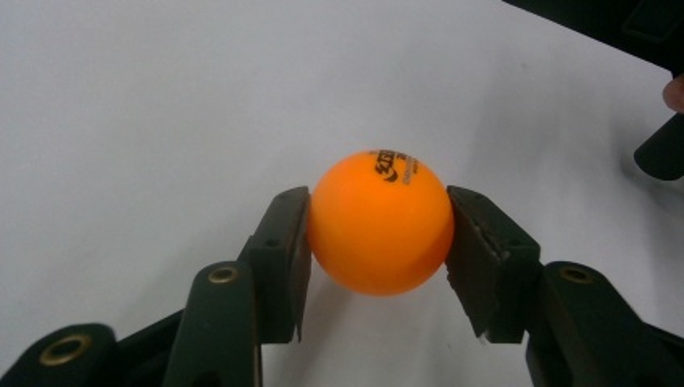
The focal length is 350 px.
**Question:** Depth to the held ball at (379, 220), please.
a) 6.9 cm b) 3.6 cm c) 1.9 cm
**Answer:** a

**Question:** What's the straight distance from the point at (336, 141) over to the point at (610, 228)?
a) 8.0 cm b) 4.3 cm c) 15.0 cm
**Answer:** c

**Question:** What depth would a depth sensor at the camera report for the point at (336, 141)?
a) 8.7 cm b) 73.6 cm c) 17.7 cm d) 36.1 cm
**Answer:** c

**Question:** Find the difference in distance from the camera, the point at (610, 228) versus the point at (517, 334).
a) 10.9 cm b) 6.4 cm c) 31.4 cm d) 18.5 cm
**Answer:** a

